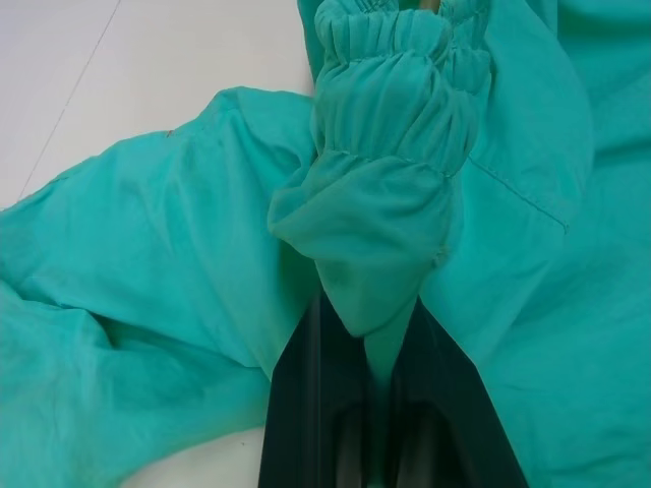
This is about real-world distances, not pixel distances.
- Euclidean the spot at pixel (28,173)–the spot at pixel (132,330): 0.194 meters
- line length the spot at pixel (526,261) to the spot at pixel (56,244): 0.180 meters
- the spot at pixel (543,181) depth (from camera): 0.103 meters
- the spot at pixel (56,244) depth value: 0.172 meters
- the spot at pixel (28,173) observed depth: 0.266 meters
